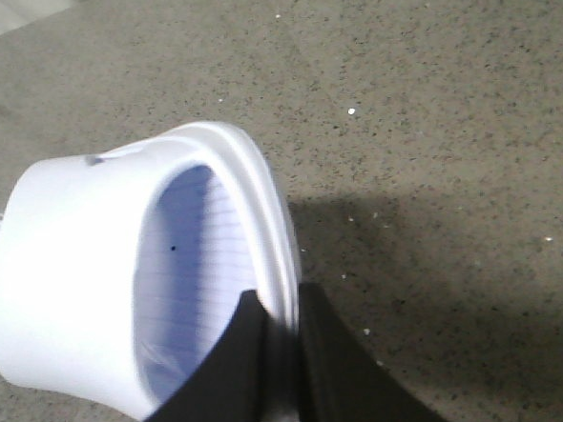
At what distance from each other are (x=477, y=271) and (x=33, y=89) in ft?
1.919

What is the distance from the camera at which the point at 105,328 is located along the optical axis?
119 mm

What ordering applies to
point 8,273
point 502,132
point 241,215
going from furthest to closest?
point 502,132, point 8,273, point 241,215

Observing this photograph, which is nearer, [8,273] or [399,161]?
[8,273]

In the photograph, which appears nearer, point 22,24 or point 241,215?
point 241,215

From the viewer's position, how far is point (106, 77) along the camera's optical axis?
52.9 cm

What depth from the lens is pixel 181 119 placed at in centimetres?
43.0

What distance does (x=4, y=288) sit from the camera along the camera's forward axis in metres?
0.130

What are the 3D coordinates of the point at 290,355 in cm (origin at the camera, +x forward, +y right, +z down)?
(9.6, 0.2, 2.9)

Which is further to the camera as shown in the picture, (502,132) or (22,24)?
(22,24)

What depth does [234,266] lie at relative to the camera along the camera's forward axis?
0.144 metres

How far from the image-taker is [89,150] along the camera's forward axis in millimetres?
479

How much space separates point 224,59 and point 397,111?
7.67 inches

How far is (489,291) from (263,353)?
19.4cm

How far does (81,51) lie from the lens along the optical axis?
58.9 cm

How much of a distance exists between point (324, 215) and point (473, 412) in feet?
0.458

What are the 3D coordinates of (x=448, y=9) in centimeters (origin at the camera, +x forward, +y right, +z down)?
(33.8, 12.2, -14.7)

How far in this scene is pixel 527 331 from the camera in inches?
8.95

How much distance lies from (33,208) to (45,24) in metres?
0.671

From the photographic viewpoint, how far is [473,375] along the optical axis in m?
0.230

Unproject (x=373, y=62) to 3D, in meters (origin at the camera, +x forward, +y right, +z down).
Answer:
(0.350, 0.070, -0.112)

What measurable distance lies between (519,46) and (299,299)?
10.77 inches

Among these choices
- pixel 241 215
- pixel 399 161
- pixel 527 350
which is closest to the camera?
pixel 241 215
